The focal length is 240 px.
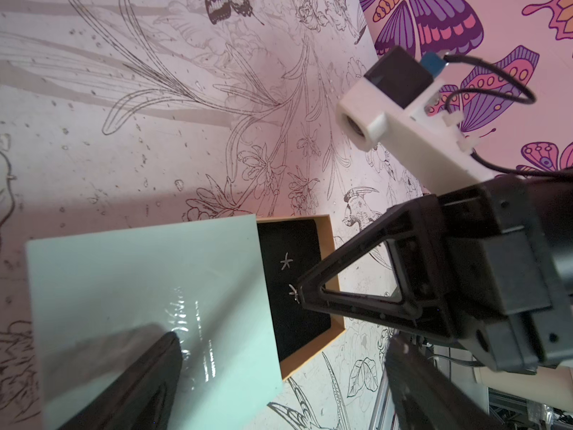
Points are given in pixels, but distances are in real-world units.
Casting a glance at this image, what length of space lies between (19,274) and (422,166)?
0.652 feet

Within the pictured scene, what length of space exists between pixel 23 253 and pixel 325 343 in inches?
6.72

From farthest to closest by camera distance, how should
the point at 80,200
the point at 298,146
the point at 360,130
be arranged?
the point at 298,146 > the point at 360,130 > the point at 80,200

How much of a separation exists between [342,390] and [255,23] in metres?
0.331

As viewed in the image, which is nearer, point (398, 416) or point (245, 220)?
point (398, 416)

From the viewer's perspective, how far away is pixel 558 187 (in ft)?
0.392

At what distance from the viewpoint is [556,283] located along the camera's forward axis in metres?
0.087

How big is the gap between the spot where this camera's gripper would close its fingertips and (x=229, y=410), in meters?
0.044

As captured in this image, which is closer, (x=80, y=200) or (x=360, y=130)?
(x=80, y=200)

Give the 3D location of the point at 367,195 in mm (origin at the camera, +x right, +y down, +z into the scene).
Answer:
(112, -26, 336)

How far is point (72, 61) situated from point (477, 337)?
0.218m

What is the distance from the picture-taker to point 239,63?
196 mm

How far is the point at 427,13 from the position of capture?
42.6 centimetres

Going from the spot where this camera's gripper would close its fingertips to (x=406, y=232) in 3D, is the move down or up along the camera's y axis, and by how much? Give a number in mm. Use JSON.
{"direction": "up", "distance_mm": 41}

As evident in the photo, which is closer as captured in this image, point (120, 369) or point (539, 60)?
point (120, 369)

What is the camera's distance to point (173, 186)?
142 millimetres

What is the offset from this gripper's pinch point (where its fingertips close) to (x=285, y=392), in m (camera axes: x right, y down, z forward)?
(0.000, 0.075, 0.085)

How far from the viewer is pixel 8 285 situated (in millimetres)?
91

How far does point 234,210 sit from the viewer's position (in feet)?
0.561

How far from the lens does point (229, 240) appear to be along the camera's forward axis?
0.123 meters

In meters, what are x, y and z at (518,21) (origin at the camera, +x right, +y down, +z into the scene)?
(0.362, -0.283, 0.375)

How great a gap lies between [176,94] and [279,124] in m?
0.094

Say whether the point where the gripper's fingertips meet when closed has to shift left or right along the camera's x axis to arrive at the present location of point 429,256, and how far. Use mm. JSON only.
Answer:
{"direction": "right", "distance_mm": 71}

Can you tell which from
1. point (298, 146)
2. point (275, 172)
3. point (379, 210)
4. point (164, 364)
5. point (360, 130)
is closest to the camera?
point (164, 364)

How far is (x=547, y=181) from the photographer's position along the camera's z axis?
0.414ft

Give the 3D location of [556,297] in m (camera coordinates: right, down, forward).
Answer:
(0.096, 0.027, 0.087)

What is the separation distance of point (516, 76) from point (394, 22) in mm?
226
